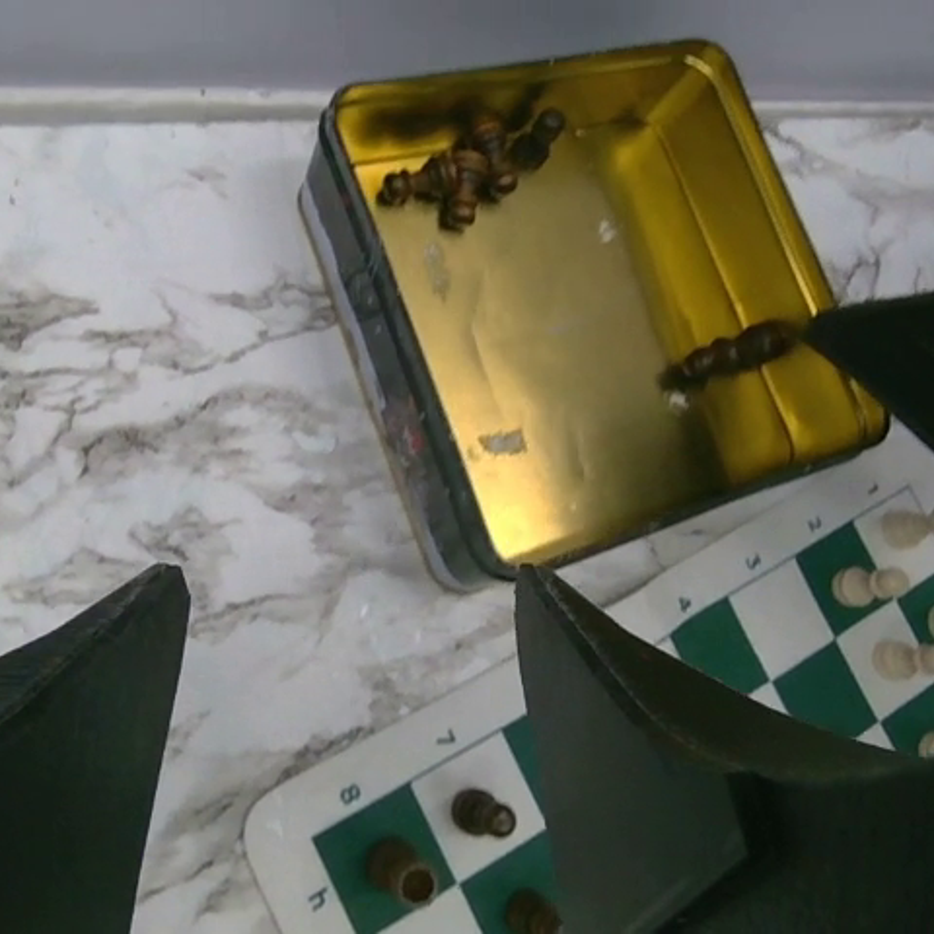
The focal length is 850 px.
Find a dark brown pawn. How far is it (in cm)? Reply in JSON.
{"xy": [534, 144], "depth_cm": 33.3}
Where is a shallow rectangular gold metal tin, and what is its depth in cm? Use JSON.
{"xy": [641, 251], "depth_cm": 35.8}
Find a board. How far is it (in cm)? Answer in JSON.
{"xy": [740, 611], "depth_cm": 33.2}
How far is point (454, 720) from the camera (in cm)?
29.2
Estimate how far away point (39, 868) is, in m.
0.085
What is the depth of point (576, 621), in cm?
11.2
